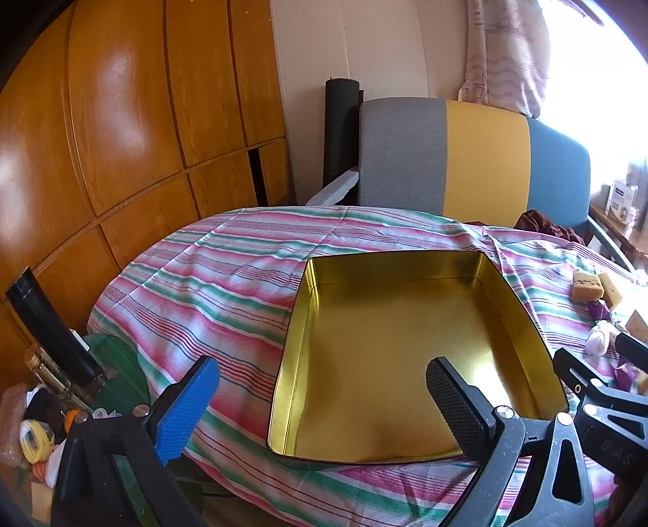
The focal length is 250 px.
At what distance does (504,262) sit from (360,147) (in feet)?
2.719

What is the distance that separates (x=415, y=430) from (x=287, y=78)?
5.162 feet

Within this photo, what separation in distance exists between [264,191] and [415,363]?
1134 mm

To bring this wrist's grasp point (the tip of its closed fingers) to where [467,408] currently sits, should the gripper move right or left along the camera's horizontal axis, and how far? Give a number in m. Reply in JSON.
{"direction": "right", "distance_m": 0.051}

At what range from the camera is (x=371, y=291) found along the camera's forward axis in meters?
0.360

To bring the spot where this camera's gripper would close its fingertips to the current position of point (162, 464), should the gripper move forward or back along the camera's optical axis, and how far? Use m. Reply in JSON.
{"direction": "back", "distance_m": 0.088}

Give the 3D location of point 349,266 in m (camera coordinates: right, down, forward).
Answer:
(0.041, -0.024, 0.367)

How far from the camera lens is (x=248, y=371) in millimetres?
270

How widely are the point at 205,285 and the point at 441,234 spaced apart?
47.7 centimetres

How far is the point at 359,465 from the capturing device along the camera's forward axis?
14.2 centimetres

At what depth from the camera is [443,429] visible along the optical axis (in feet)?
0.617

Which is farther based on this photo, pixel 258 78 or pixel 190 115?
pixel 258 78

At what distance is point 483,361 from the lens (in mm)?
237

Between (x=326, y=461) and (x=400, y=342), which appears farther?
(x=400, y=342)

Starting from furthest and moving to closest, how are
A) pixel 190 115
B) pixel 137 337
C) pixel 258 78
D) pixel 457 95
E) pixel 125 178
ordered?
pixel 258 78 > pixel 457 95 > pixel 190 115 > pixel 125 178 > pixel 137 337

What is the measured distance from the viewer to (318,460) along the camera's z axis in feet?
0.467

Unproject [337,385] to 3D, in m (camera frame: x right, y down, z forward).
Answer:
(0.016, 0.108, 0.246)

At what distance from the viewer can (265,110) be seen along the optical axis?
3.395 ft

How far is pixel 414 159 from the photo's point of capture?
34.34 inches

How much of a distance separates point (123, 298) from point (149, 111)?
0.597 m

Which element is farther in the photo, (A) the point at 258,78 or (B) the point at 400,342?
(A) the point at 258,78

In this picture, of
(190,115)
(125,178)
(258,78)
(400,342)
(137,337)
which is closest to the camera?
(400,342)

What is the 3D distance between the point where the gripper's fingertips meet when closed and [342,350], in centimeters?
16.2

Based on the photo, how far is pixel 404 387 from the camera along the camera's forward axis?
0.234m

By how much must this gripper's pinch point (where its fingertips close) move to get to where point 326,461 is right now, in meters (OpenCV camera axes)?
(0.003, 0.090, 0.012)

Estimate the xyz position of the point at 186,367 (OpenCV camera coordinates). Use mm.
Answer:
(-175, 109, 275)

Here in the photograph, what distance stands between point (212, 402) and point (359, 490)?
0.179m
